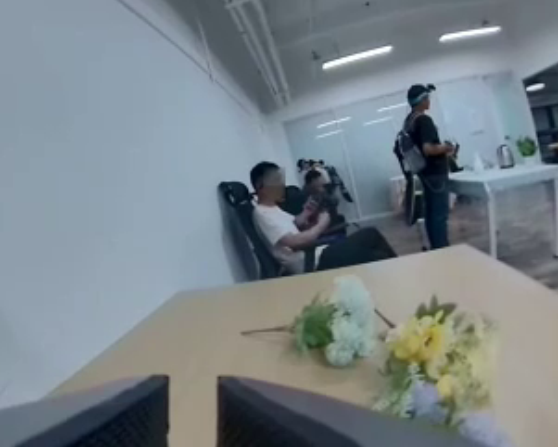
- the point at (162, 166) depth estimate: 1.1 m
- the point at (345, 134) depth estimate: 4.7 m
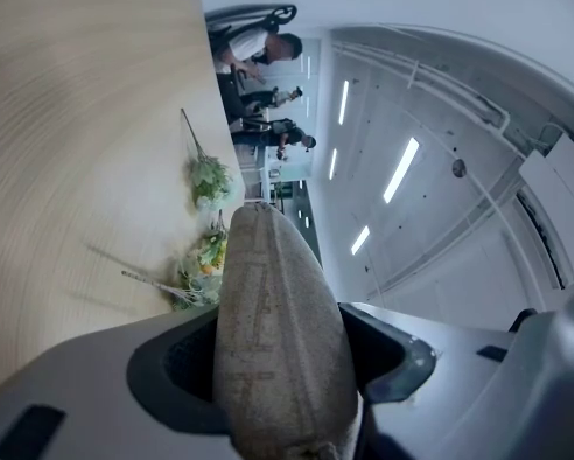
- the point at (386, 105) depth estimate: 3.0 m
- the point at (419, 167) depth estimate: 2.6 m
